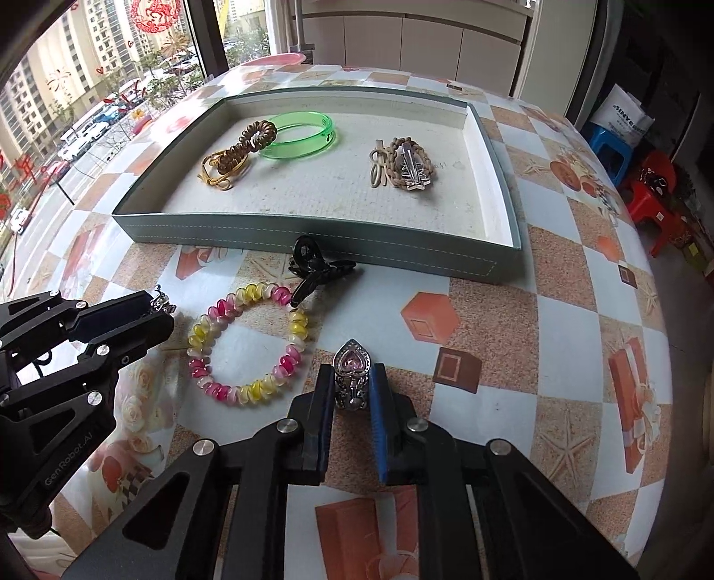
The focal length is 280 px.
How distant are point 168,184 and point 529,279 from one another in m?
0.317

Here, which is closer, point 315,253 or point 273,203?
point 315,253

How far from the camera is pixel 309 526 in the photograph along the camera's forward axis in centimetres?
9.9

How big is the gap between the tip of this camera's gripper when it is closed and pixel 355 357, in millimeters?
12

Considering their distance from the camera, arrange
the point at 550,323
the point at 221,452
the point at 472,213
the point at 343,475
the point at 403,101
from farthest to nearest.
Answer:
the point at 403,101 → the point at 472,213 → the point at 550,323 → the point at 343,475 → the point at 221,452

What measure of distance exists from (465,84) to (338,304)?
18.56 inches

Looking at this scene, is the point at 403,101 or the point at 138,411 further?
the point at 403,101

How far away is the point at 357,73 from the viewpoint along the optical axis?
13.31 inches

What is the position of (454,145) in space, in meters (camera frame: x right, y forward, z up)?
(0.102, 0.221, 0.155)

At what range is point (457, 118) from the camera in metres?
0.229

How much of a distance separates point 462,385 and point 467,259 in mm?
67

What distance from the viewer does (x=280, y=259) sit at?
166 millimetres

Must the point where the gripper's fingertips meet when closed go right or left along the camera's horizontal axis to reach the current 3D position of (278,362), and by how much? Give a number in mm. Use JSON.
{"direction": "left", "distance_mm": 38}

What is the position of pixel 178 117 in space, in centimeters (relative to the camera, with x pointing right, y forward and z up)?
(-26.2, 28.5, 28.8)

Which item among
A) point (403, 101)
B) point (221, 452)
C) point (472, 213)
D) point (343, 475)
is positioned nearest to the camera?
point (221, 452)

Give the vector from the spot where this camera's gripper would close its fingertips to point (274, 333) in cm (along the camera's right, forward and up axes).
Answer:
(-4.2, 1.5, 2.1)

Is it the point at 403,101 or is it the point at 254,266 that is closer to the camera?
the point at 254,266

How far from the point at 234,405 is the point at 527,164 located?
1.080ft

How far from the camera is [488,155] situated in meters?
0.171

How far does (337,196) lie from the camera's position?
0.603 feet

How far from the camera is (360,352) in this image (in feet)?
0.432

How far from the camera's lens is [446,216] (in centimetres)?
17.5

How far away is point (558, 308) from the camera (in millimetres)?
145

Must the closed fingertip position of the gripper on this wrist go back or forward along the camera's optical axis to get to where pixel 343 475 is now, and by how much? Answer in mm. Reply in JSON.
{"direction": "back", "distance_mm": 18}

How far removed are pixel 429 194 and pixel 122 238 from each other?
10.66 inches

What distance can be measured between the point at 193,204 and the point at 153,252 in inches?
2.08

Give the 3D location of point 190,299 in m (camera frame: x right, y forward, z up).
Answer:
(-0.102, 0.155, 0.003)
